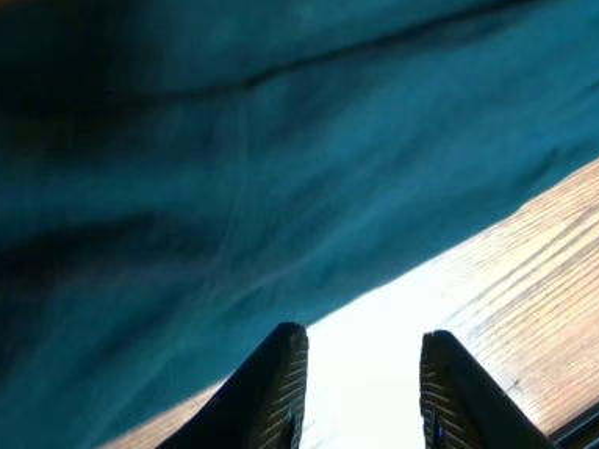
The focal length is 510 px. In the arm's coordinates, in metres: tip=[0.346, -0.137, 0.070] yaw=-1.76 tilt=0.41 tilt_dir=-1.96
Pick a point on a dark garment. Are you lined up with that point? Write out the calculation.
Dark garment: pixel (180, 150)
Where the gripper would land: (275, 177)
Offset right in the image: about -0.024 m
Offset up in the image: about 0.014 m
Image right, in the arm's axes = (cos(yaw), sin(yaw)) = (cos(-1.76), sin(-1.76)) = (-0.188, -0.982)
Image up, in the arm's axes = (-sin(yaw), cos(yaw)) = (0.982, -0.188)
Move = offset right * image right + offset up * image up = -0.024 * (-0.188, -0.982) + 0.014 * (0.982, -0.188) = (0.018, 0.021) m
New position = tip + move = (0.346, -0.137) + (0.018, 0.021) = (0.364, -0.116) m
Length of the move = sqrt(0.018^2 + 0.021^2) = 0.028 m
Lined up (within 0.02 m)? 0.028 >= 0.02, so no
